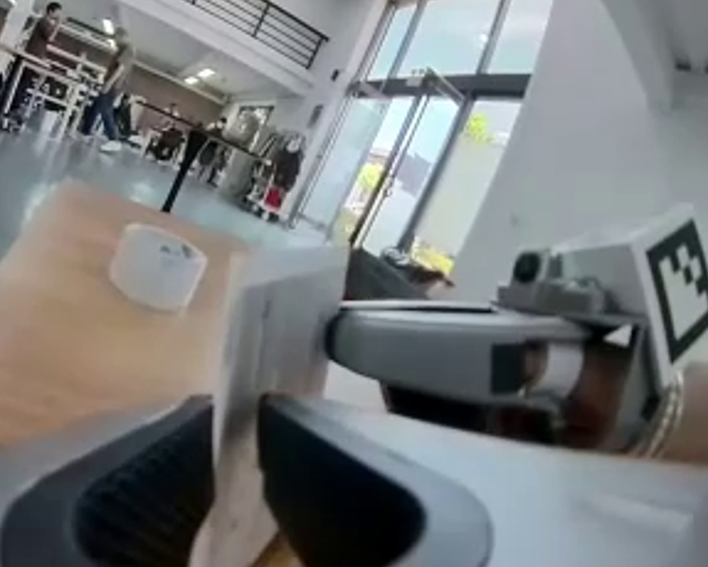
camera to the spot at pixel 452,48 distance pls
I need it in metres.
I'd say 4.47 metres.

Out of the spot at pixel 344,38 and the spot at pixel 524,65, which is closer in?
the spot at pixel 524,65

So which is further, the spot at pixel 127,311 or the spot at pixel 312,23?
The spot at pixel 312,23, I'd say.

